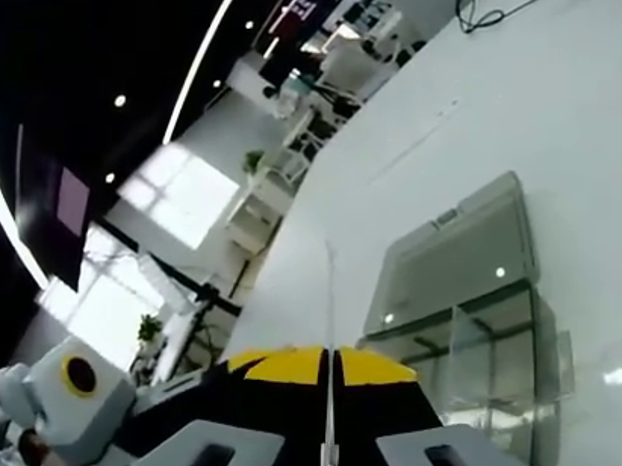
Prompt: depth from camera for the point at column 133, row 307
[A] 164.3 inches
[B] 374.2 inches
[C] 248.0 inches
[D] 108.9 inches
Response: A

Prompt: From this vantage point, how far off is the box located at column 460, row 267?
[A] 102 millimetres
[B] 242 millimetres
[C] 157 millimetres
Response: B

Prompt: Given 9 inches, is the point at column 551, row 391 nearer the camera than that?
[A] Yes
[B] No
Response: A

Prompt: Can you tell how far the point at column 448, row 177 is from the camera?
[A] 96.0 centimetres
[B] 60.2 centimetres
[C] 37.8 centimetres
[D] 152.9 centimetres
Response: C

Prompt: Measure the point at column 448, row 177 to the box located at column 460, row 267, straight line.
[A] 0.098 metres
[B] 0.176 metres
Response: B

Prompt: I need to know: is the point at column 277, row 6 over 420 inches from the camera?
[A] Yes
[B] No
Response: B

